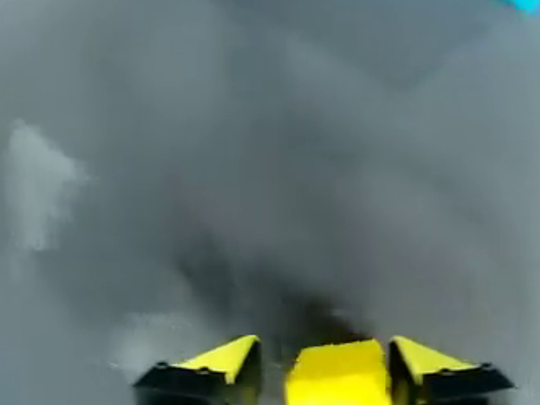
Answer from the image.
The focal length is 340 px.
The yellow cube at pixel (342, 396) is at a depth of 8.7 centimetres.
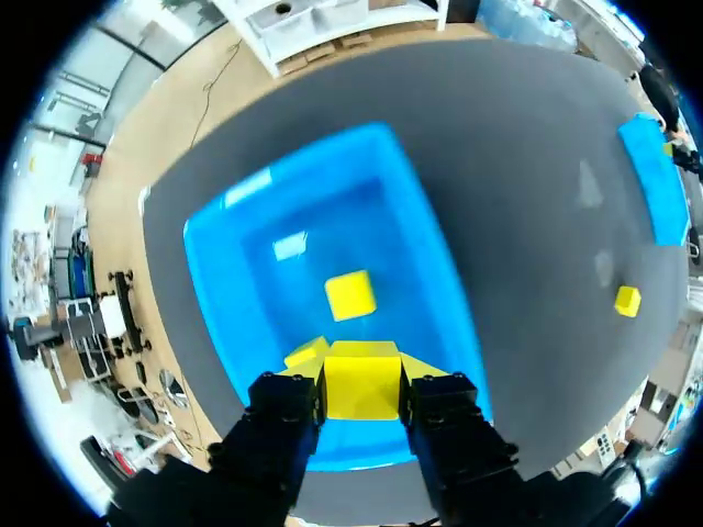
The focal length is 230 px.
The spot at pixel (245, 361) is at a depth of 15.8 centimetres.
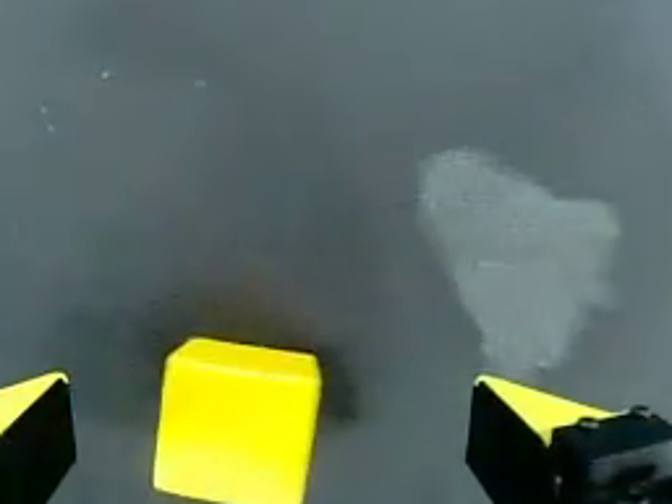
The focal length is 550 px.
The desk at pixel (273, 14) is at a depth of 13.7 centimetres.
